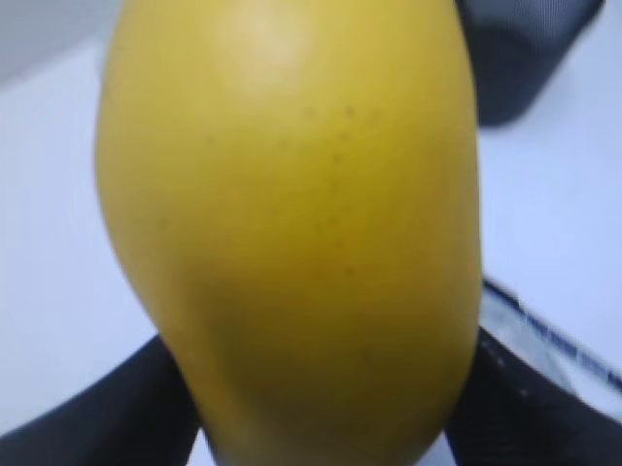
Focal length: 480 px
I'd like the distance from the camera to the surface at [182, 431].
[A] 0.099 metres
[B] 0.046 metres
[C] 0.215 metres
A
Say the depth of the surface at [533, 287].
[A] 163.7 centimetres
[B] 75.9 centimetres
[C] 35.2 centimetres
C
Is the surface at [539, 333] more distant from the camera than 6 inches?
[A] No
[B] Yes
B
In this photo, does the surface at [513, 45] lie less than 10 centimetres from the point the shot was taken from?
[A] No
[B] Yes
A
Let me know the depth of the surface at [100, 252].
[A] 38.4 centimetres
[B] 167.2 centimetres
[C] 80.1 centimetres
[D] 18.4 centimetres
A
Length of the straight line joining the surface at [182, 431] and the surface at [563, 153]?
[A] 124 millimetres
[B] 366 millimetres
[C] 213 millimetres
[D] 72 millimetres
B
